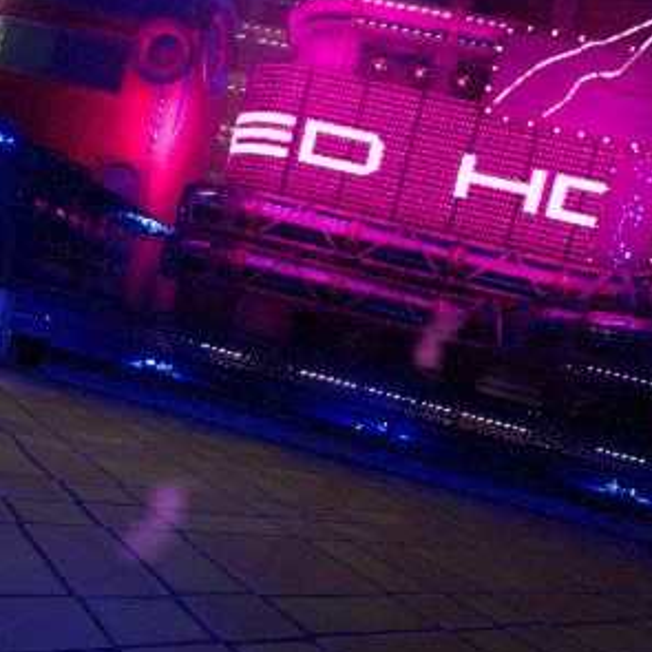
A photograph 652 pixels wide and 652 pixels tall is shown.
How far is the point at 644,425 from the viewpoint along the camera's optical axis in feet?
116

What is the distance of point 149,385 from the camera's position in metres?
13.0

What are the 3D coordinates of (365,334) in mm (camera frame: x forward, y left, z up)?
(37124, -2043, -691)

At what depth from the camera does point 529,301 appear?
93.8 ft

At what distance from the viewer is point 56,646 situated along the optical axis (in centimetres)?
226

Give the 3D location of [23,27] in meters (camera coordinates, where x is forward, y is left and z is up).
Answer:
(49.61, 20.11, 19.31)

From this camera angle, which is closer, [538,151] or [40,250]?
[538,151]

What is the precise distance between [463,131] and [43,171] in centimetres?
1963

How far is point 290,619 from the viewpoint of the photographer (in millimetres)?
3021

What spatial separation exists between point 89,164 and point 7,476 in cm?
4718

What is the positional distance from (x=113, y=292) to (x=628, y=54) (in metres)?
31.3

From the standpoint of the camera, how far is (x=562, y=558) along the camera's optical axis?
6072 millimetres

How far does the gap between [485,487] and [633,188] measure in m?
28.1

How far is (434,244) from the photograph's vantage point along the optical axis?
113 ft

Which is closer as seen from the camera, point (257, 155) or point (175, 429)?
point (175, 429)

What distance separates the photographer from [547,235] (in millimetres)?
34999

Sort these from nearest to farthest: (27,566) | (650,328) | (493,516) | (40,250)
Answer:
(27,566)
(493,516)
(650,328)
(40,250)

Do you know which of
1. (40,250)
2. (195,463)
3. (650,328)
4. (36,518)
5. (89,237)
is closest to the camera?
(36,518)

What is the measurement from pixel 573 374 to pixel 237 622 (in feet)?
116

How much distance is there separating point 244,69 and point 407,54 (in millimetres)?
34474

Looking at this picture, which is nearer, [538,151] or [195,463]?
[195,463]

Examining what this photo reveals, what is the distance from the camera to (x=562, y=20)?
37369 mm

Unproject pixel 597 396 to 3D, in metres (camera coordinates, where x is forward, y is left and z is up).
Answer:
(35.99, -13.80, -3.80)
